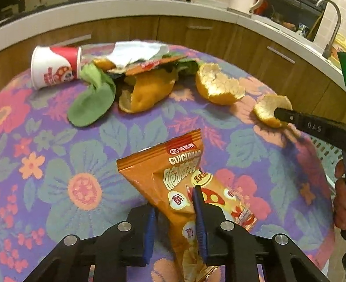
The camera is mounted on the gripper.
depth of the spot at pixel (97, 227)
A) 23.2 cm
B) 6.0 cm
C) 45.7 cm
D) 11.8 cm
D

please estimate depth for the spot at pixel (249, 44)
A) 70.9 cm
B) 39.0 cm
A

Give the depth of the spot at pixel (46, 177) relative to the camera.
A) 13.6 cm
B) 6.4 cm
A

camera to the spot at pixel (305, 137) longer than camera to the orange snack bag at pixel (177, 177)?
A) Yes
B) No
A

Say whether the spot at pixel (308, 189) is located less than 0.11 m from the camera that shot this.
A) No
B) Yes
A

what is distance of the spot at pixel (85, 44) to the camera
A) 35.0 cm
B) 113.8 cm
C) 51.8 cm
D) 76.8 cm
A

